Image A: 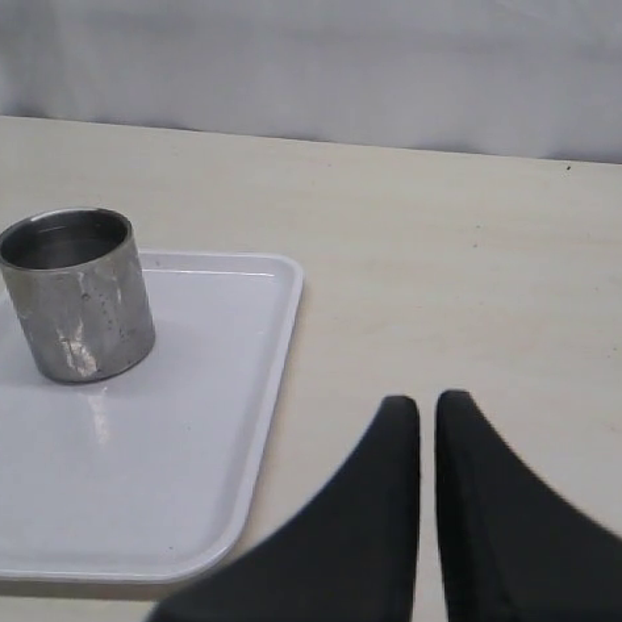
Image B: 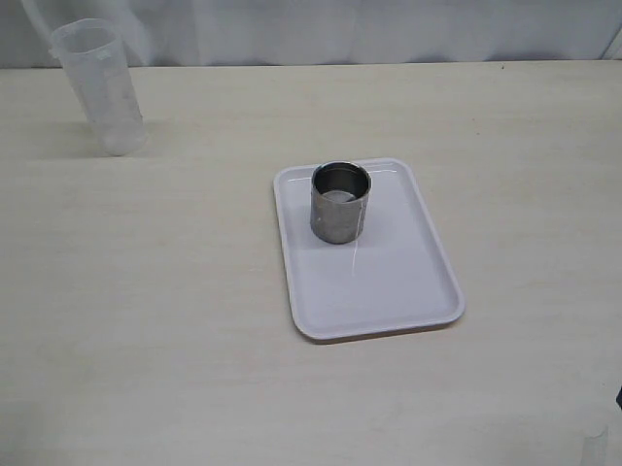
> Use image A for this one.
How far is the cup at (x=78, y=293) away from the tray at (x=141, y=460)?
approximately 0.098 m
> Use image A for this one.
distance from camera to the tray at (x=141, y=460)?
approximately 0.343 m
